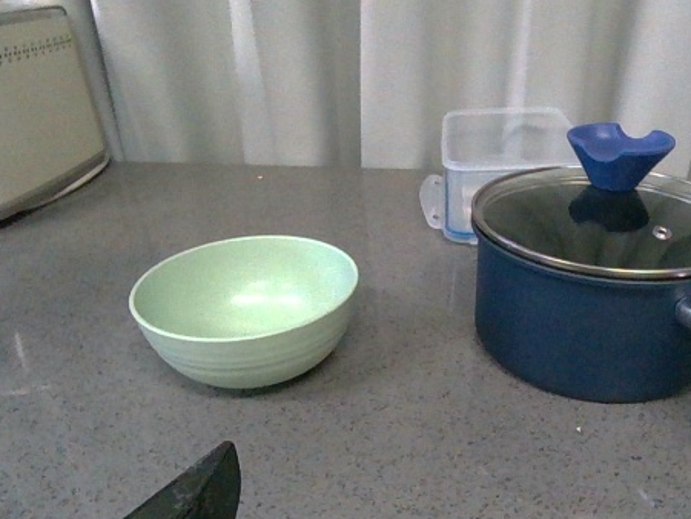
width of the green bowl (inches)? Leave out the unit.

4.8

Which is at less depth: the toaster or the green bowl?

green bowl

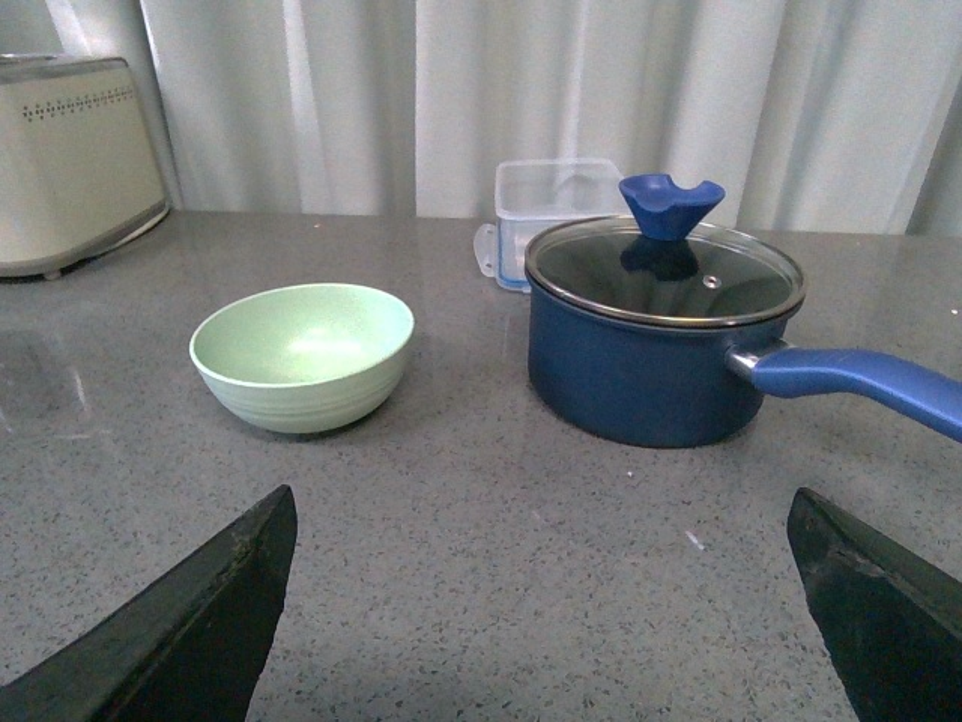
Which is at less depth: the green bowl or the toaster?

green bowl

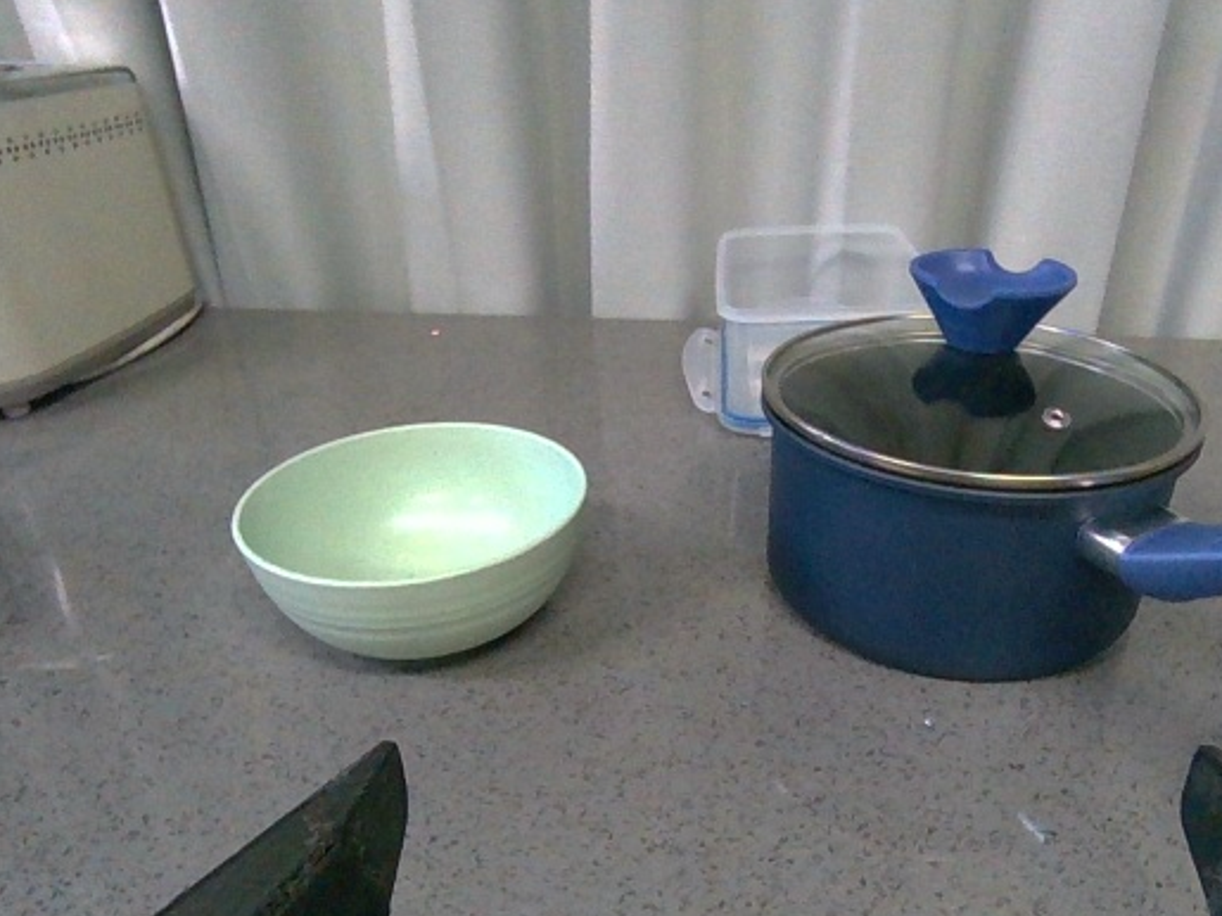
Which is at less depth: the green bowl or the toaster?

green bowl

